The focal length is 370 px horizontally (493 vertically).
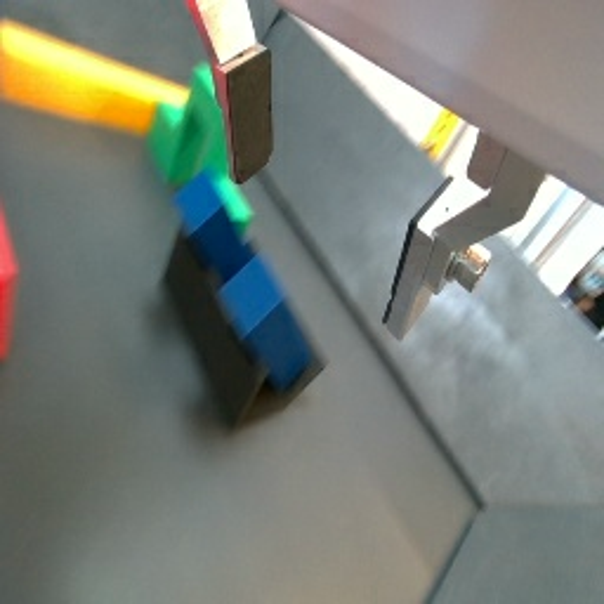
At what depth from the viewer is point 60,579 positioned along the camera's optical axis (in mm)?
167

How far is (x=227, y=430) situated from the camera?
263 millimetres

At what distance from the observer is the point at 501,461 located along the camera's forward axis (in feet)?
1.255

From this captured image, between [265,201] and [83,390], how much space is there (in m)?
0.339

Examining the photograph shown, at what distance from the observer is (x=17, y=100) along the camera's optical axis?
345mm

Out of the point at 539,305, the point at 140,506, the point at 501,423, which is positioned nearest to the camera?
the point at 140,506

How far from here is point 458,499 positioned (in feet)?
1.191

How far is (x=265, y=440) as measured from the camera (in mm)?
277

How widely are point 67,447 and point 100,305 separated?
3.49 inches

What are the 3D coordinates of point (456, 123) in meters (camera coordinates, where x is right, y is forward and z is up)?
(0.244, 0.554, 0.205)

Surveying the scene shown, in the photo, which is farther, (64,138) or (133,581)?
(64,138)

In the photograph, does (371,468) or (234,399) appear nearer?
(234,399)

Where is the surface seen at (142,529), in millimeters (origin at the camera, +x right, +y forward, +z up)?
(-82, 196, -90)

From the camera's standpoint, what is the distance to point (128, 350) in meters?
0.257

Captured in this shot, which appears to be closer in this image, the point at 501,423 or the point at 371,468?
the point at 371,468

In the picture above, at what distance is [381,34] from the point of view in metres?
0.069

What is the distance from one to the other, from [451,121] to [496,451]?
0.366 m

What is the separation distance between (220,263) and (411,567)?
22.8 cm

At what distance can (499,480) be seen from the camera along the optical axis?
14.84 inches

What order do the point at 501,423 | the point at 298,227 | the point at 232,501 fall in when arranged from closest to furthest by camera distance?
the point at 232,501
the point at 501,423
the point at 298,227

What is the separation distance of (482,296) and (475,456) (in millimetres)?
144

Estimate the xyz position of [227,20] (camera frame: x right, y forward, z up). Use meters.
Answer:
(-0.024, 0.131, 0.076)

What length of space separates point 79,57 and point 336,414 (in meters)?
0.374
